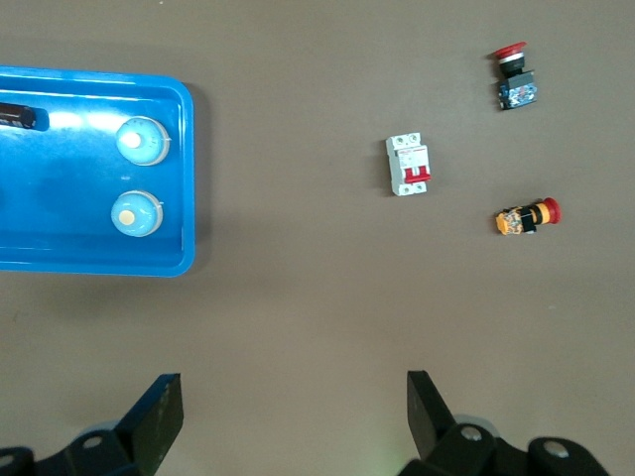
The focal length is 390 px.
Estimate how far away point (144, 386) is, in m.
0.599
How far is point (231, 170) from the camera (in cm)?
53.4
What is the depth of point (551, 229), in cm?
56.3
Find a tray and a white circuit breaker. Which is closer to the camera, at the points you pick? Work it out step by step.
Tray: pixel (64, 173), depth ~ 52.6 cm
White circuit breaker: pixel (407, 151), depth ~ 47.2 cm
Depths: 47.2 < 52.6
Closer: white circuit breaker
